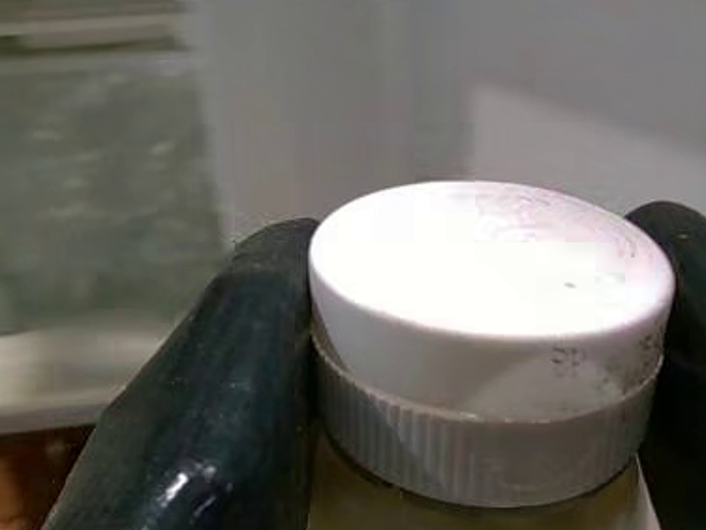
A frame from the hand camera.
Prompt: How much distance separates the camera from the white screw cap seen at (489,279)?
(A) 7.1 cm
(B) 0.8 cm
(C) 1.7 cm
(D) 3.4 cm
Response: A

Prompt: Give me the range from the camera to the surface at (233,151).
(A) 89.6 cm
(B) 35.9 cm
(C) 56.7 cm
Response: B

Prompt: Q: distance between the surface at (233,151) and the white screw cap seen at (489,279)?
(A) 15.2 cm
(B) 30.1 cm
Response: B

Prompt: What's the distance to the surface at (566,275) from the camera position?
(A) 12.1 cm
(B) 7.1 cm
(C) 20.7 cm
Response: B

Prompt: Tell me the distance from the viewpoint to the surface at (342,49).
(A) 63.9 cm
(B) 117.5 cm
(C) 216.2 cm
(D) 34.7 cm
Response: D

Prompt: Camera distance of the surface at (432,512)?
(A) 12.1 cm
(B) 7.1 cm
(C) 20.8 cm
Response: B

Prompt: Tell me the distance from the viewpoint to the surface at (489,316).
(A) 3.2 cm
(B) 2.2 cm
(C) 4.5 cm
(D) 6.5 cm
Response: D

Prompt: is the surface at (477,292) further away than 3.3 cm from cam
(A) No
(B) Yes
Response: B

